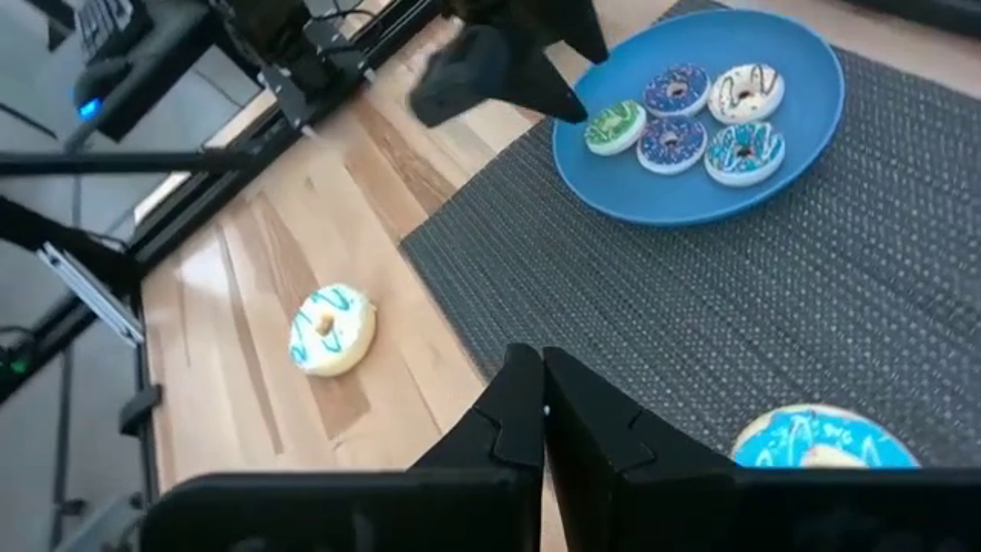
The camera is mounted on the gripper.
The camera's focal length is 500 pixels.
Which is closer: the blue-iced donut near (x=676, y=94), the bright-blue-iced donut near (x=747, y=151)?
bright-blue-iced donut
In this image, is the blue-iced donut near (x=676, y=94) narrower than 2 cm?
Nope
